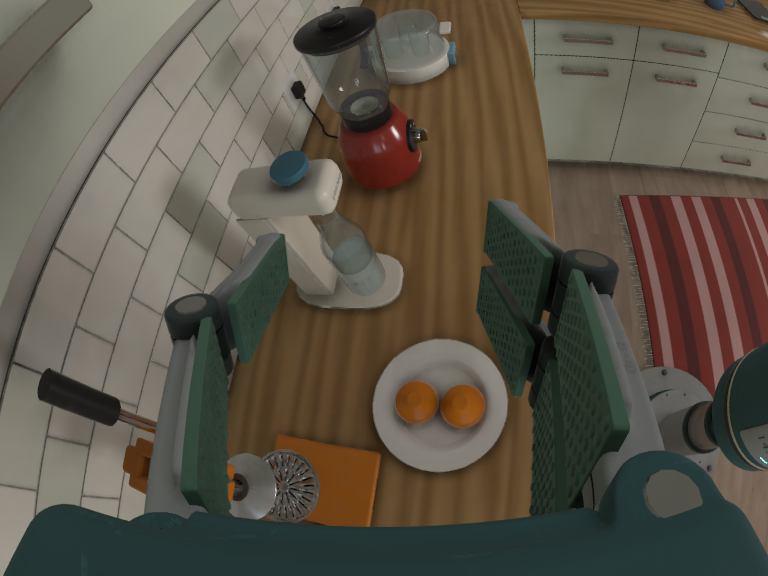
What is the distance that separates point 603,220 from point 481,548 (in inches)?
76.36

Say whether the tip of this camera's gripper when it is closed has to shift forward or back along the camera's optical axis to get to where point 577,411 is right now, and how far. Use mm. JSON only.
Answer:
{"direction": "back", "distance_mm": 97}

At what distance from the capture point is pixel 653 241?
1.542 m

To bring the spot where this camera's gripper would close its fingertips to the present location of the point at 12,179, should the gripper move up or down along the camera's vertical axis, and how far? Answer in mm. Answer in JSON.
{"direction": "up", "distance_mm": 40}

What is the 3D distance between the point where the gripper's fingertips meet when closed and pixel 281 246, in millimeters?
51

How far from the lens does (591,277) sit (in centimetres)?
10.9

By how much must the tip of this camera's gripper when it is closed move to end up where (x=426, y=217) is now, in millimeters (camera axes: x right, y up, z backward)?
(85, 136, -619)

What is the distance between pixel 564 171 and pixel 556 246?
1981 millimetres

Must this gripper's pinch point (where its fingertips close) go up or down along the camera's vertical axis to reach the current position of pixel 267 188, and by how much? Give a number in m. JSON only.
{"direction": "up", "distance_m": 0.125}

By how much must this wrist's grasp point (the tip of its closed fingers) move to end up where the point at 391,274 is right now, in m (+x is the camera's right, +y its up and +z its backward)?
(0.013, 0.019, -0.569)

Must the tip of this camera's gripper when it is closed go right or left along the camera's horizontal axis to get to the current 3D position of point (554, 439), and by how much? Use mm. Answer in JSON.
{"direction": "right", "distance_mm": 46}

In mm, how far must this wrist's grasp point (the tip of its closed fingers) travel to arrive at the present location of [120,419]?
267

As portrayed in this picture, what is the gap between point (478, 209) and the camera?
30.43 inches

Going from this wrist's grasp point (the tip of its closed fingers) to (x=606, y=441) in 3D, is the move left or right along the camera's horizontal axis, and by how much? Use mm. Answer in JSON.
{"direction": "right", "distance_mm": 38}

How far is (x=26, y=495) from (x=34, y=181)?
44.9 cm

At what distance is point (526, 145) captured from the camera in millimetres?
815

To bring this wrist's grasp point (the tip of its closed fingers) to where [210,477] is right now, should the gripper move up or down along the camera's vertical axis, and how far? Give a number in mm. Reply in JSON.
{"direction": "down", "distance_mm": 48}

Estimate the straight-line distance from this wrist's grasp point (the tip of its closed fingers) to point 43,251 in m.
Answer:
0.462

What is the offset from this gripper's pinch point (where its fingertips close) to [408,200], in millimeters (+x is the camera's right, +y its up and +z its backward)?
(51, 178, -649)

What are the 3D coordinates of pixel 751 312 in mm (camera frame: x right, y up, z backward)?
(1662, -111, -1266)
